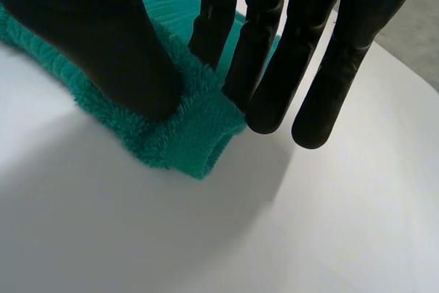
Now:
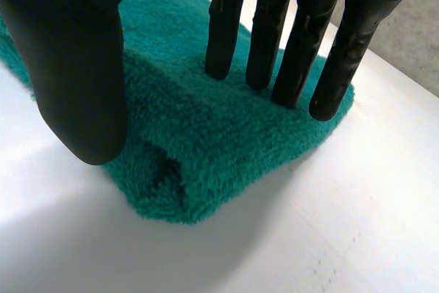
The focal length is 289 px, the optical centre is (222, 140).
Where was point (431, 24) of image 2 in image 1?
out of view
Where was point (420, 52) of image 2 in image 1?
out of view
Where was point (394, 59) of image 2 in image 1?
out of view
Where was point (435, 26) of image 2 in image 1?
out of view
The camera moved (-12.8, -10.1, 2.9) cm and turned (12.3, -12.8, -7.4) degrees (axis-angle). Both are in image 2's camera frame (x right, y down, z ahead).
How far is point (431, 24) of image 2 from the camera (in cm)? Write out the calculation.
Match in image 1: out of view, so can't triangulate
Estimated depth ≈ 51.8 cm
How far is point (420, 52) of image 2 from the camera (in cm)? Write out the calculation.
Match in image 1: out of view, so can't triangulate
Estimated depth ≈ 53.9 cm
